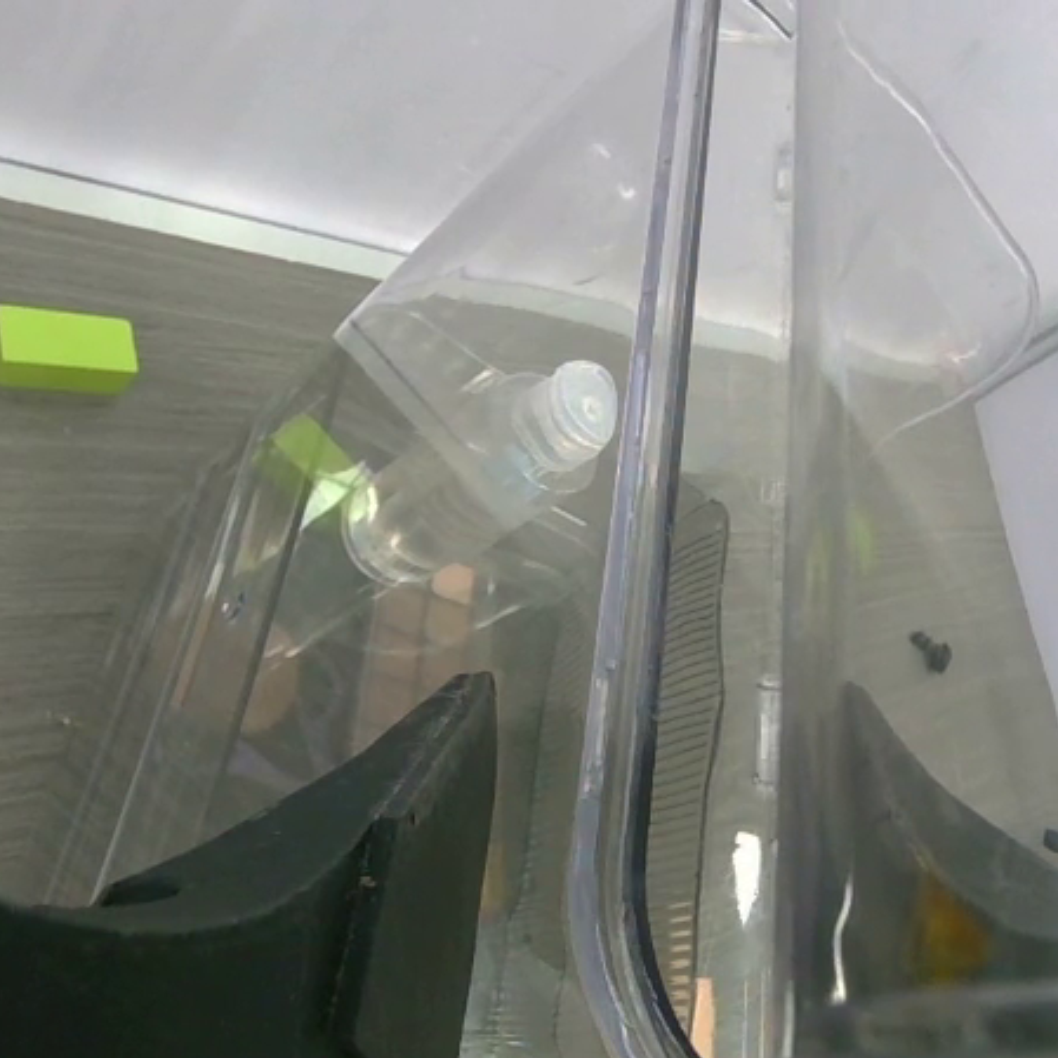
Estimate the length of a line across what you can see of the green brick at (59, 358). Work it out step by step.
Real span ≈ 3.1 cm
Endpoints: (57, 389), (63, 311)
Span in pixels = √((63 - 57)² + (389 - 311)²) = 78 px
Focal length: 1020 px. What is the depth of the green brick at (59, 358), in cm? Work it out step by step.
Distance = focal length · real span / span in pixels = 1020 · 3.1 / 78 = 40.5 cm
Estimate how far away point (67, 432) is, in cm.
41.5
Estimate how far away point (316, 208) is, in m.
0.530
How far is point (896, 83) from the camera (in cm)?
56.3
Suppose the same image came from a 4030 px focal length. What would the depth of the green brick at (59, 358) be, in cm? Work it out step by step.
Distance = focal length · real span / span in pixels = 4030 · 3.1 / 78 = 160.2 cm
